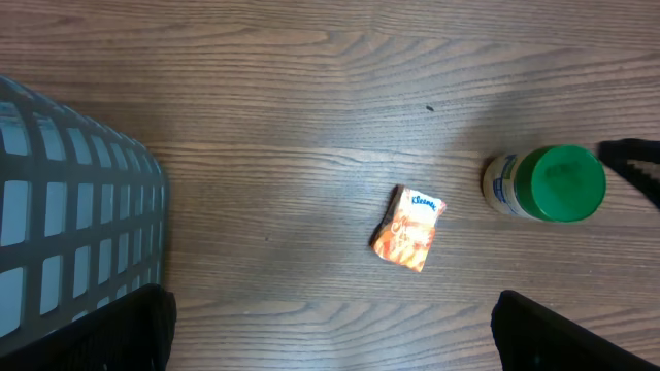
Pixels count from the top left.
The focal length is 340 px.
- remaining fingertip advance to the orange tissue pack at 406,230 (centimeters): 20
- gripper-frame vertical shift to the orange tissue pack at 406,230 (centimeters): down 11
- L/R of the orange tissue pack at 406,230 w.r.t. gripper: right
